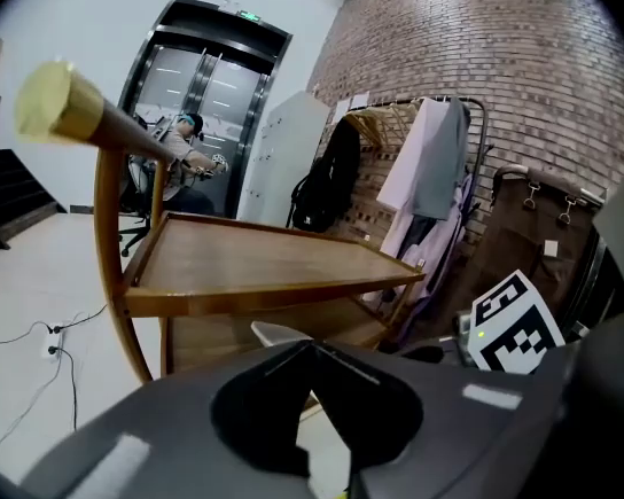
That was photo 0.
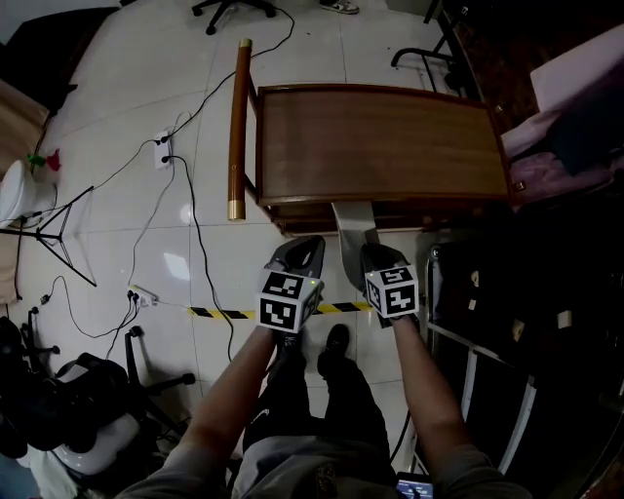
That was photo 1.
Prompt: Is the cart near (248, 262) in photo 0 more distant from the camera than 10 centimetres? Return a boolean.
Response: True

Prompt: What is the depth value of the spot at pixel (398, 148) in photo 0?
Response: 105.4 centimetres

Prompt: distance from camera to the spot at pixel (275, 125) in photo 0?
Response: 179.9 centimetres

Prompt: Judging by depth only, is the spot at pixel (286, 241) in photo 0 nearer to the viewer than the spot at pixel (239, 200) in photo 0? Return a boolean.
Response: True

